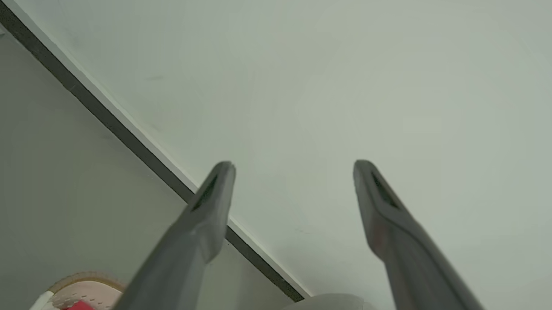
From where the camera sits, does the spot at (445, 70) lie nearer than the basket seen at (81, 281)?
No
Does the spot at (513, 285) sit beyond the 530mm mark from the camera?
Yes
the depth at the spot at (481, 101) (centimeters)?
64.8cm
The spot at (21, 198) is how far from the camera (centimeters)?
50.6cm
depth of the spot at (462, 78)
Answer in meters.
0.625m
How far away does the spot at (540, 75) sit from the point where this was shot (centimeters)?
60.6cm
